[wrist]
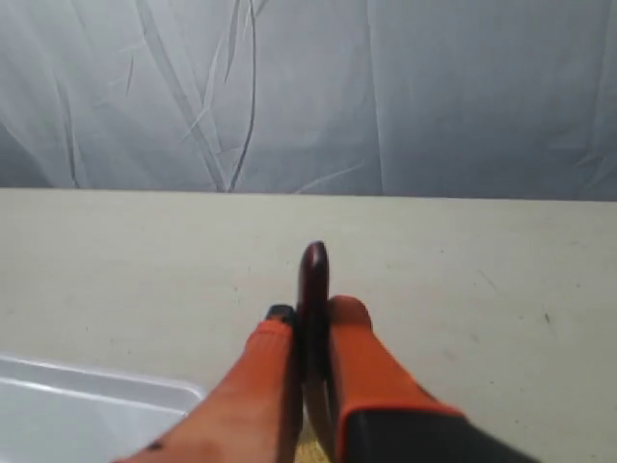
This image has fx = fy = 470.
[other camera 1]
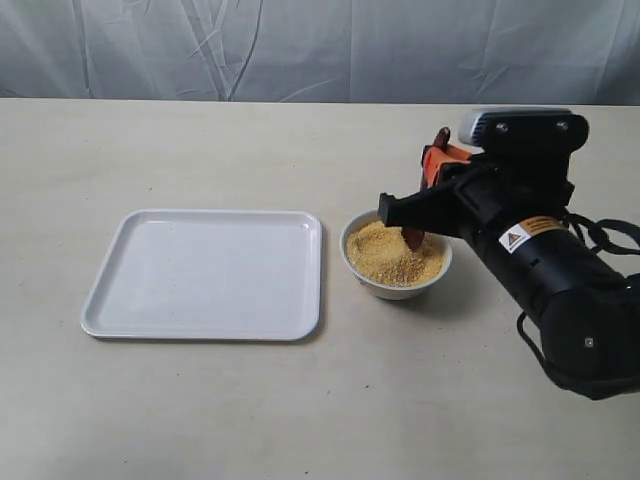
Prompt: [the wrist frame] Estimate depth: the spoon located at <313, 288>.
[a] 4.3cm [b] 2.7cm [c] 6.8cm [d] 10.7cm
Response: [d] 10.7cm

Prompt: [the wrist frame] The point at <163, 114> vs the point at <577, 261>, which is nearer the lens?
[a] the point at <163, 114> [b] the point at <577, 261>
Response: [b] the point at <577, 261>

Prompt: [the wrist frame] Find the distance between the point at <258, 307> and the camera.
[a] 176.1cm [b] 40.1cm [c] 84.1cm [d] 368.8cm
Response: [b] 40.1cm

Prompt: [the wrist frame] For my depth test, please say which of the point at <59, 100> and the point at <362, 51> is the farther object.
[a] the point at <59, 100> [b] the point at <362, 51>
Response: [a] the point at <59, 100>

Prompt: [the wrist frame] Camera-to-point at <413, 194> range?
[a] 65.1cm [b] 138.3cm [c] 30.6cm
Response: [a] 65.1cm

